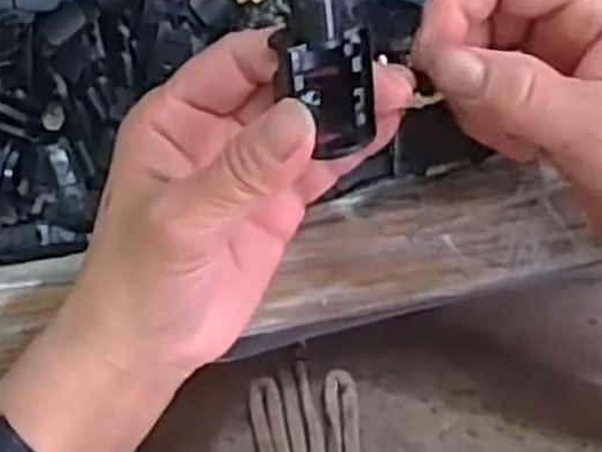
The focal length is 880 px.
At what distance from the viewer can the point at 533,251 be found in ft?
1.126

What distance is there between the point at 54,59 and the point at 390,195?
0.134 meters

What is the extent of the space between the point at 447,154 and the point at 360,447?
0.115 m

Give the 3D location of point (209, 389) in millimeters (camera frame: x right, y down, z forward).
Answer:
(-39, 68, 374)

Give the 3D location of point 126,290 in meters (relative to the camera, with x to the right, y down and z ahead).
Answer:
(-0.050, 0.019, 0.252)

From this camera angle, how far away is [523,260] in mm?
343

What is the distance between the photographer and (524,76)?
0.246 m

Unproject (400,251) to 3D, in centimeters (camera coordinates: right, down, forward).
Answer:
(3.6, 0.9, 33.9)

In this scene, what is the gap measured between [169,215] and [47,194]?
0.337 ft

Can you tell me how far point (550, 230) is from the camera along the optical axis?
343 millimetres

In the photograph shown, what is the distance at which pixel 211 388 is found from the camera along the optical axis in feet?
1.225

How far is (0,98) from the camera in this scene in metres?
0.299

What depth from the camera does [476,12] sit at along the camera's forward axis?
0.262m

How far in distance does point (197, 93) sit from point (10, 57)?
82 millimetres

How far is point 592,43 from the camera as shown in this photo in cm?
25.6

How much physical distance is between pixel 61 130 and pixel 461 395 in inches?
7.27

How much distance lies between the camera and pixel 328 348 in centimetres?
38.6

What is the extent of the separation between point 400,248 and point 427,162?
34mm
